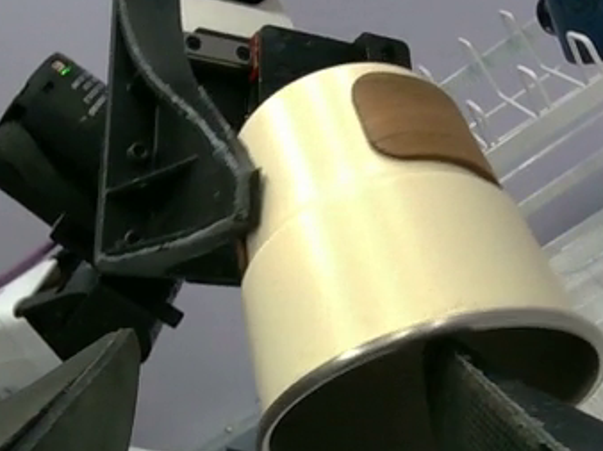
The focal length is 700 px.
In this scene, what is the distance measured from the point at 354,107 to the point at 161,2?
108 millimetres

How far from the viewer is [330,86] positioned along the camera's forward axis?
172mm

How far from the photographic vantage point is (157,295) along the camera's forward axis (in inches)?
13.95

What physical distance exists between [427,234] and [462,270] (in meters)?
0.010

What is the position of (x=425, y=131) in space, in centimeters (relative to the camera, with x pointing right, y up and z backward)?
(2.8, 2.1, -16.1)

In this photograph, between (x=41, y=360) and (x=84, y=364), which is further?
(x=41, y=360)

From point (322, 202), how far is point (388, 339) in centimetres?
3.6

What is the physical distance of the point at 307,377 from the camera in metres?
0.130

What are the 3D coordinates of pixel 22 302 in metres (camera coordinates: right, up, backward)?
(-0.154, -0.042, -0.381)

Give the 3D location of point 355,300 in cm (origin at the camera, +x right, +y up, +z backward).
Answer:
(1.0, -1.4, -13.2)

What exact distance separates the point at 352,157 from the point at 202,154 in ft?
0.171

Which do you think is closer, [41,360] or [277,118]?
[277,118]

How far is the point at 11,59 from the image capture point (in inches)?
25.13

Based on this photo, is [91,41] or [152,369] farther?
[152,369]

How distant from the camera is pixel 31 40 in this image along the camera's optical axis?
24.95 inches

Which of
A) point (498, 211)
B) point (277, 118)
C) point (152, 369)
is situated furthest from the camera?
point (152, 369)

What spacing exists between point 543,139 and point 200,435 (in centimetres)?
56.3

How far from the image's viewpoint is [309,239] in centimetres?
14.5

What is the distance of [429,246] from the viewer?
0.446ft

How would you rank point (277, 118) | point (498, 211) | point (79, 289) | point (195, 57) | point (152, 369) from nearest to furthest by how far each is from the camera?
point (498, 211) → point (277, 118) → point (195, 57) → point (79, 289) → point (152, 369)

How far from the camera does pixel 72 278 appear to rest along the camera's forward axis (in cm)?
36.7

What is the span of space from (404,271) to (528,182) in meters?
0.635

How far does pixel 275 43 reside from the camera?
0.894 ft
